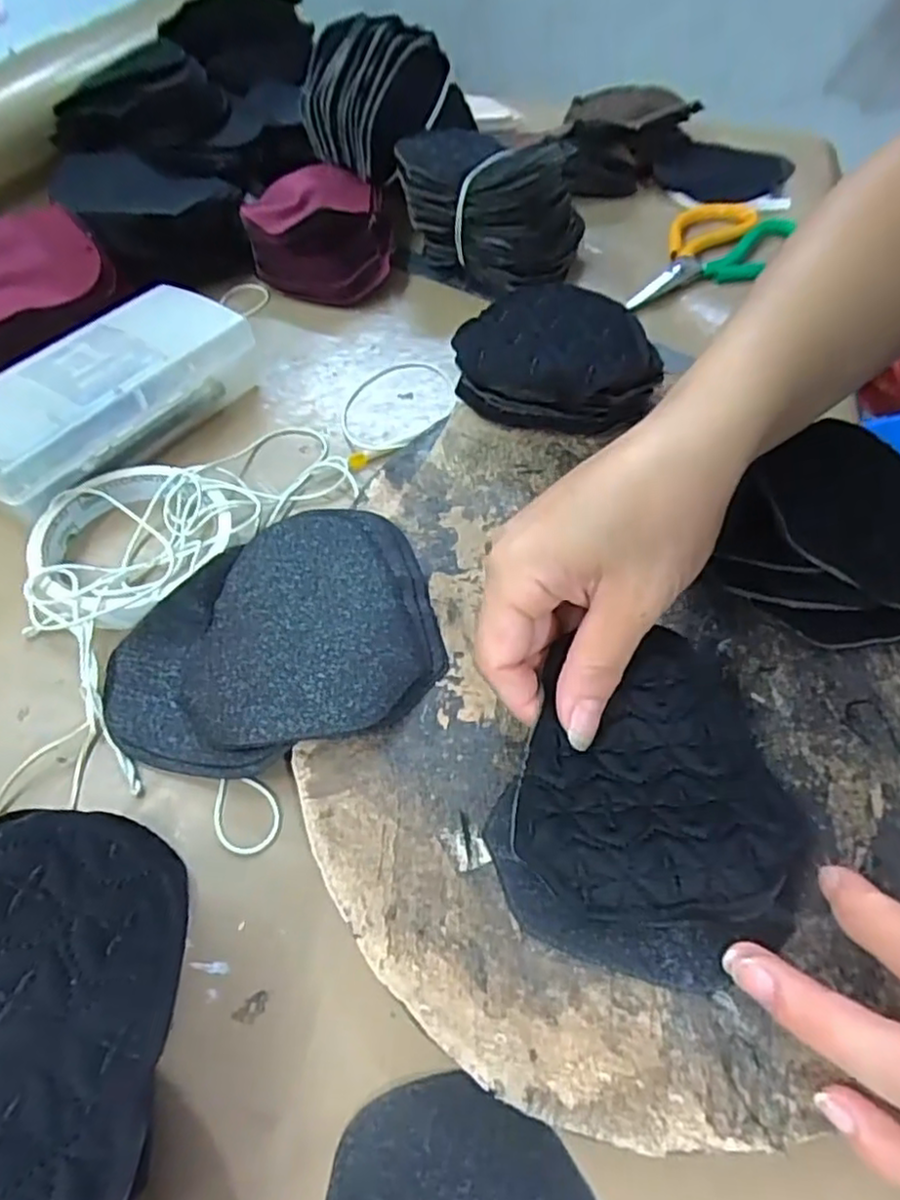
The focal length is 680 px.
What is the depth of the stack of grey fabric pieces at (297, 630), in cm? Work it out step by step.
Opposite edges: (103, 709), (429, 592)
Physical size ≈ 14.5 cm
Size in the image = √((429 − 103)² + (709 − 592)²) = 346 px
Distance = focal length × physical size / size in the image = 680 × 14.5 / 346 = 28.5 cm
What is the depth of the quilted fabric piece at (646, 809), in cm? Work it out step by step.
Opposite edges: (662, 627), (662, 987)
Physical size ≈ 12.7 cm
Size in the image = 987 − 627 = 360 px
Distance = focal length × physical size / size in the image = 680 × 12.7 / 360 = 24.0 cm
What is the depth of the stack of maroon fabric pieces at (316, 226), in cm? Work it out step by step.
Opposite edges: (247, 235), (392, 236)
Physical size ≈ 10.2 cm
Size in the image = √((392 − 247)² + (236 − 235)²) = 145 px
Distance = focal length × physical size / size in the image = 680 × 10.2 / 145 = 47.8 cm
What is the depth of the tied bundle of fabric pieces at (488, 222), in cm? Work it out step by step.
Opposite edges: (407, 214), (579, 214)
Physical size ≈ 12.0 cm
Size in the image = 579 − 407 = 172 px
Distance = focal length × physical size / size in the image = 680 × 12.0 / 172 = 47.4 cm
